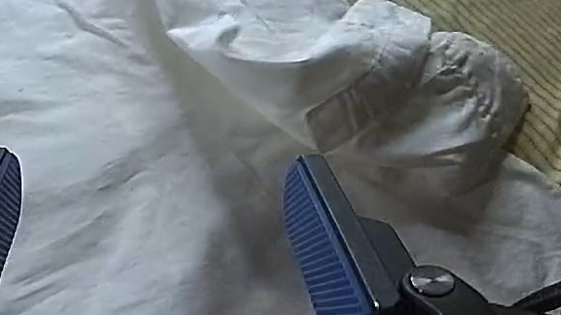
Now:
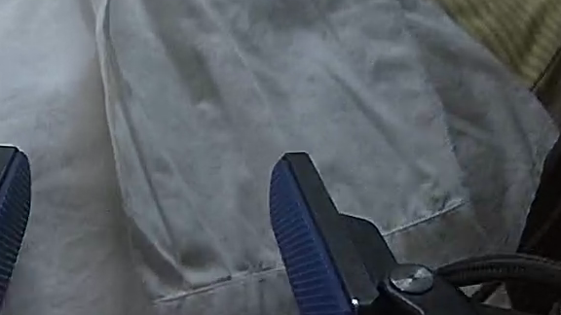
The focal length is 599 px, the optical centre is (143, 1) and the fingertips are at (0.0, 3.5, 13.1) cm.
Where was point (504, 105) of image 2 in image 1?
[539, 204]
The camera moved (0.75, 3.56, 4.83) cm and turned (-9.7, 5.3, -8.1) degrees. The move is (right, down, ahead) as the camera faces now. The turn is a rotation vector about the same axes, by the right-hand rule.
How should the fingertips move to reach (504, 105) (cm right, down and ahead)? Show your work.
Match in image 1: (539, 204)
Lens distortion: too large to triangulate
Depth ≈ 19.5 cm
Right of the camera ≈ 13.7 cm
Down from the camera ≈ 4.0 cm
From the fingertips = (right, down, depth) - fingertips = (13.7, 4.0, 19.5) - (0.0, 3.5, 13.1) = (13.7, 0.5, 6.4) cm
Would the fingertips close on that exact spot? no
